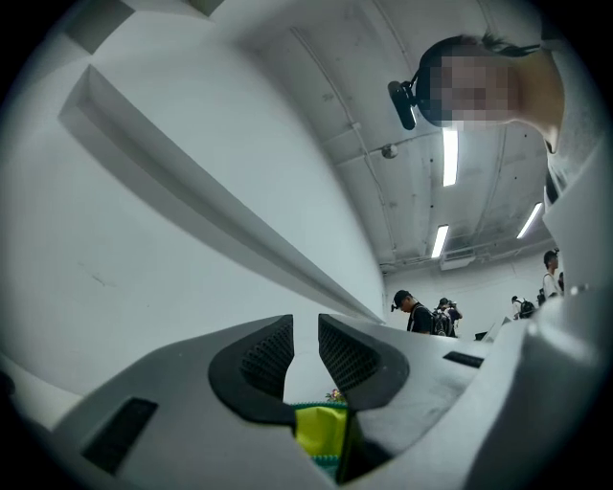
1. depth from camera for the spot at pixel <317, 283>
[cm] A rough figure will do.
114 centimetres
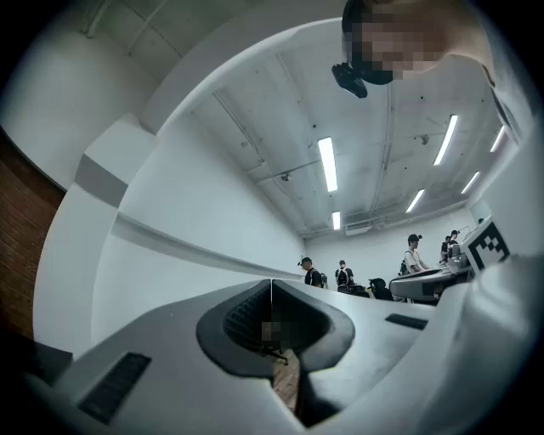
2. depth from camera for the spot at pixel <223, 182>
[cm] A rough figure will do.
176 centimetres
